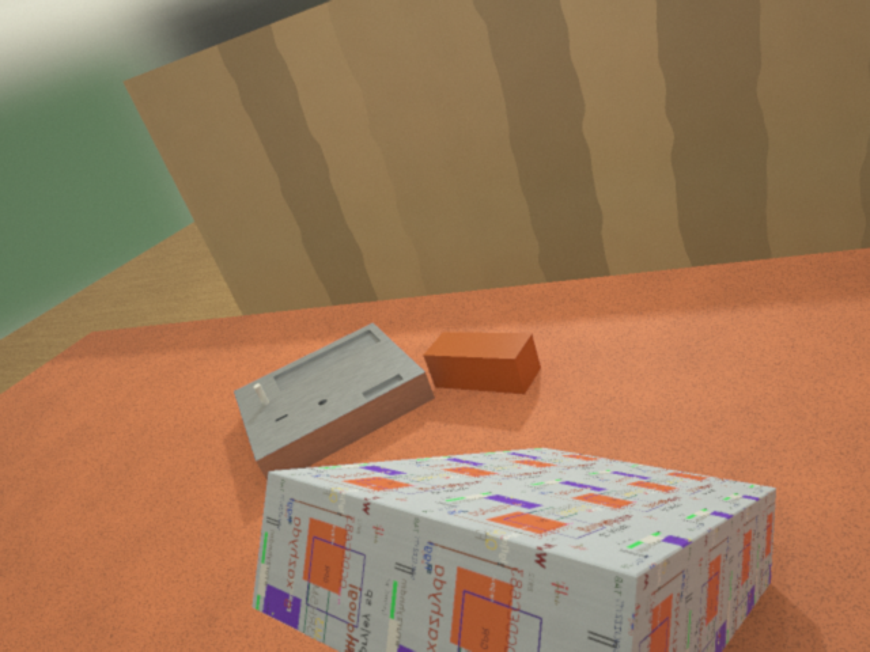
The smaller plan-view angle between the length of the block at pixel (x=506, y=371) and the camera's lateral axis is 30°.
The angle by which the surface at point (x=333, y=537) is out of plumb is 39°.
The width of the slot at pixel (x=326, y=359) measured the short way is 4 cm.
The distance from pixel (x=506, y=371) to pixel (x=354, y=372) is 15 cm.
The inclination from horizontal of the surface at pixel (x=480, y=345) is 0°.
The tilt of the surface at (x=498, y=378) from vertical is 0°.
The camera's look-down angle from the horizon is 27°.
